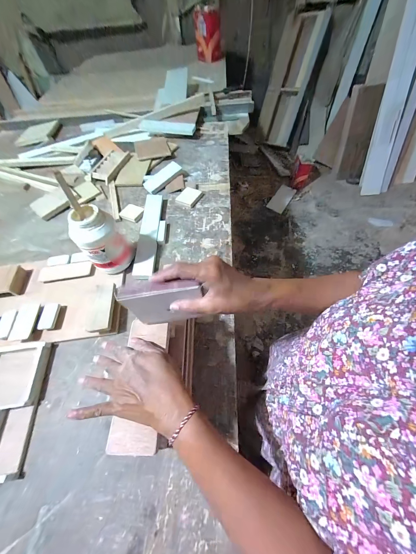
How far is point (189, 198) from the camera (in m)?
0.695
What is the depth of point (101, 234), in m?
0.450
